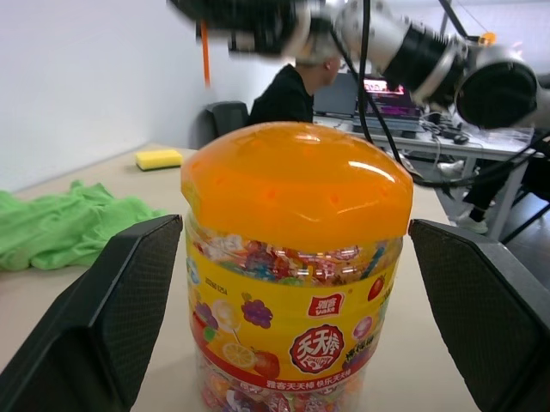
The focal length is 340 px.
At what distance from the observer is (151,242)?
0.078m

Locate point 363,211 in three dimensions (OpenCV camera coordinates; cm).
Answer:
(4.0, 0.2, 15.5)

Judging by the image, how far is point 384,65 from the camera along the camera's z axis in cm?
34.0

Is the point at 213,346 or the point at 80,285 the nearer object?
the point at 80,285

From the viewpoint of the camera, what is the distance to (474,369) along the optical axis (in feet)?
0.229

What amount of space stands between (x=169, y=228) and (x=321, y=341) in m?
0.121

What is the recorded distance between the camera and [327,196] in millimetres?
151

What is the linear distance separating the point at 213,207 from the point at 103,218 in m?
0.360

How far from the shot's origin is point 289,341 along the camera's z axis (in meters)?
0.176

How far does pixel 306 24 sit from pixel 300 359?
28.4 centimetres

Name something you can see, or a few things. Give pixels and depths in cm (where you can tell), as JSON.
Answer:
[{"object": "yellow sponge", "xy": [159, 158], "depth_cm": 77.0}, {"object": "jar", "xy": [296, 258], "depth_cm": 15.8}, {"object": "person", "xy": [292, 90]}]

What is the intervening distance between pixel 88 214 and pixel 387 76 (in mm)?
411

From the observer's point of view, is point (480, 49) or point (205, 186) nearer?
point (205, 186)

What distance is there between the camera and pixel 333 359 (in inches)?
7.36

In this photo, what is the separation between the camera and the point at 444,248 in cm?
8.4

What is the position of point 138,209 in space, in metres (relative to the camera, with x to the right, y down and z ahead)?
(-0.211, 0.005, 0.525)

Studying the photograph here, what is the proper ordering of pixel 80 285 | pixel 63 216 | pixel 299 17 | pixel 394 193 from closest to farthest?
pixel 80 285
pixel 394 193
pixel 299 17
pixel 63 216

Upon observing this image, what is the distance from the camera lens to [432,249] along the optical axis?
0.091m
